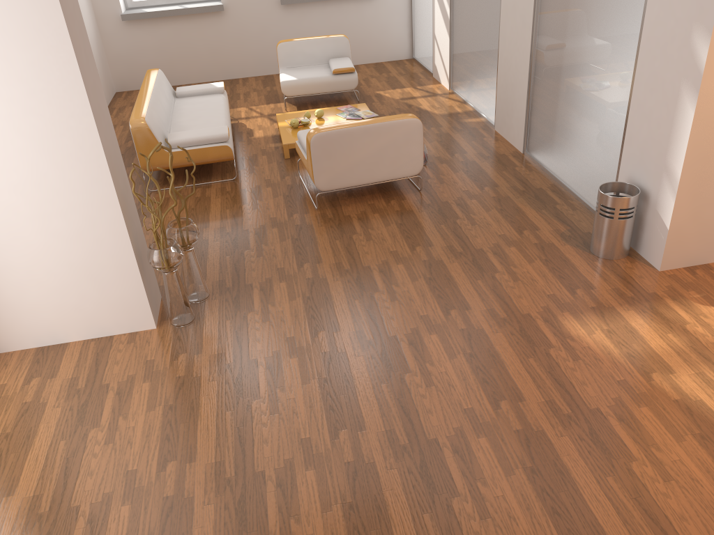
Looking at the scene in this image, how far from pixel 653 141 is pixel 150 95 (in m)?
4.42

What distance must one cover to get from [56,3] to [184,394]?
1966mm

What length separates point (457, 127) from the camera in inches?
255

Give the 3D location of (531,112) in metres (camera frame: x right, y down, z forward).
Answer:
(1.54, -1.37, 5.46)

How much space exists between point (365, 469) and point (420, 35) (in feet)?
23.7

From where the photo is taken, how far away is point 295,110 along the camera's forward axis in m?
7.36

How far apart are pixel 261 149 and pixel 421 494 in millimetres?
4458

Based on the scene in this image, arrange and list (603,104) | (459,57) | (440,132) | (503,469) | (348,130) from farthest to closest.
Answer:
(459,57) → (440,132) → (348,130) → (603,104) → (503,469)

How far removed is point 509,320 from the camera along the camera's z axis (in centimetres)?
359

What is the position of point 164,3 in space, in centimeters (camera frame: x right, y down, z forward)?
(-265, -364, 850)

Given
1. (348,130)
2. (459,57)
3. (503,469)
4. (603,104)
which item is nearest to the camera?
(503,469)

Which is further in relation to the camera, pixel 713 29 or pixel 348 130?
pixel 348 130

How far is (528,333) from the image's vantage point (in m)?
3.48

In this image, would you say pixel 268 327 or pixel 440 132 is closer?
pixel 268 327

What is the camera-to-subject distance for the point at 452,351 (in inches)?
133

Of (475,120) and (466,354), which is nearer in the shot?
(466,354)

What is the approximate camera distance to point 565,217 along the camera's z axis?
4613mm

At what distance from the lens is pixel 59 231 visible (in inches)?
132

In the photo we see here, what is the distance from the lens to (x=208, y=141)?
547cm

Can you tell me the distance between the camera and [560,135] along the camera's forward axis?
16.4 ft

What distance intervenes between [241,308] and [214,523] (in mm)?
1551

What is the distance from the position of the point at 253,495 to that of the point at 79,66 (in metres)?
2.16

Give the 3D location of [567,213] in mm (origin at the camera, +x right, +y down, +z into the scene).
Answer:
(1591, -408, 4664)
